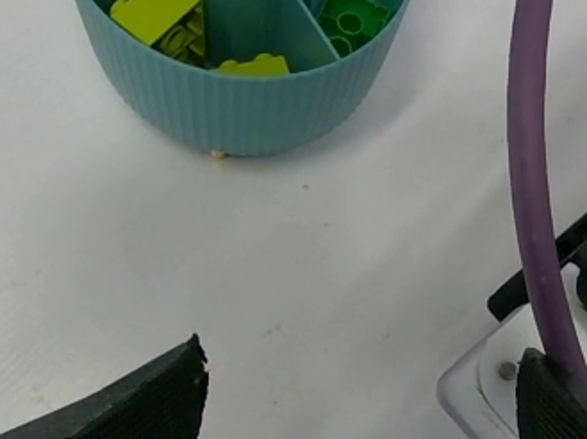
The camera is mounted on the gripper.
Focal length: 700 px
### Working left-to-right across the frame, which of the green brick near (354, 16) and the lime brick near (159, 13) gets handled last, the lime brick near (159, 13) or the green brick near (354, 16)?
the green brick

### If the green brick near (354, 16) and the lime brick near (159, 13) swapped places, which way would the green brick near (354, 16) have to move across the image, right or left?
left

